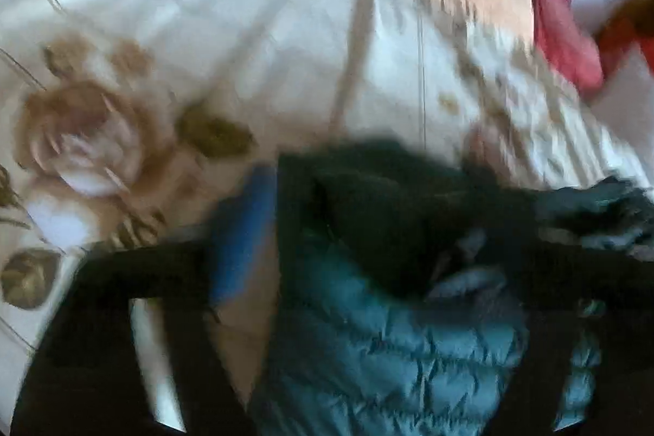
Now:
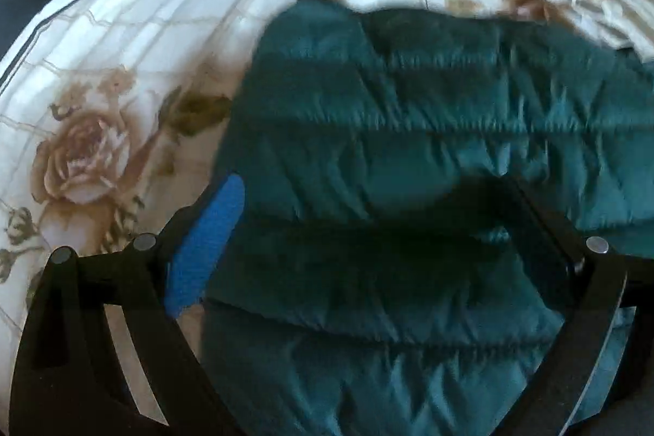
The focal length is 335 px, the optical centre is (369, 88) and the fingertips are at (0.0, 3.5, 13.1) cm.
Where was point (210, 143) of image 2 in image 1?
[231, 176]
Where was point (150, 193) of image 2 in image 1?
[169, 209]
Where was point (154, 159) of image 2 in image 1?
[173, 173]
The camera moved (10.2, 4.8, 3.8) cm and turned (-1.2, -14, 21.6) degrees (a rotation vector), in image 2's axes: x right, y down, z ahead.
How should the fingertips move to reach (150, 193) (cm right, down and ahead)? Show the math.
In image 1: (169, 209)
Lens distortion: too large to triangulate
Estimated depth ≈ 19.0 cm
Right of the camera ≈ -15.4 cm
Down from the camera ≈ 7.3 cm
Offset = (right, down, depth) − fingertips = (-15.4, 7.3, 19.0) − (0.0, 3.5, 13.1) = (-15.4, 3.8, 5.9) cm
Would closing now pinch that exact spot? no
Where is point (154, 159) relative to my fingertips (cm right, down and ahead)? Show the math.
In image 1: (173, 173)
Lens distortion: too large to triangulate
Estimated depth ≈ 20.6 cm
Right of the camera ≈ -15.8 cm
Down from the camera ≈ 5.2 cm
Offset = (right, down, depth) − fingertips = (-15.8, 5.2, 20.6) − (0.0, 3.5, 13.1) = (-15.8, 1.7, 7.5) cm
Would closing now pinch that exact spot? no
